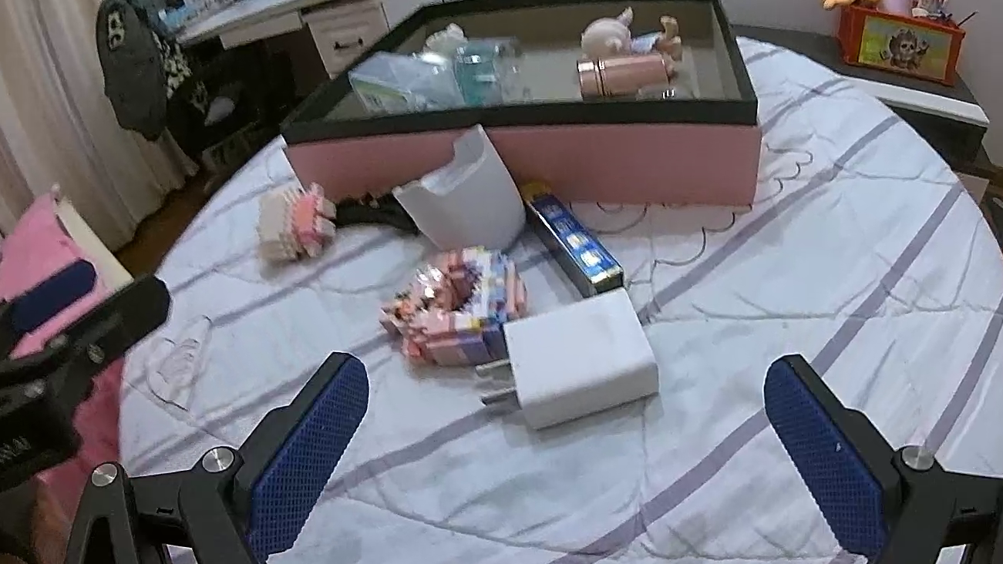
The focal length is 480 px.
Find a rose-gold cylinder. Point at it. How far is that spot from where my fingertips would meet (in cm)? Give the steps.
Where the fingertips would meet: at (566, 355), depth ≈ 12.9 cm
Rose-gold cylinder: at (608, 77), depth ≈ 26.6 cm
Forward = object depth − fingertip depth = 26.6 − 12.9 = 13.7 cm
Right of the fingertips ≈ 2.5 cm
Down from the fingertips ≈ -12.2 cm
Total distance = √(forward² + right² + down²) = √(13.7² + 2.5² + (-12.2)²) = 18.5 cm
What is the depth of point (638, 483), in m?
0.140
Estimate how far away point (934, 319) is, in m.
0.159
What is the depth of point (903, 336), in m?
0.158
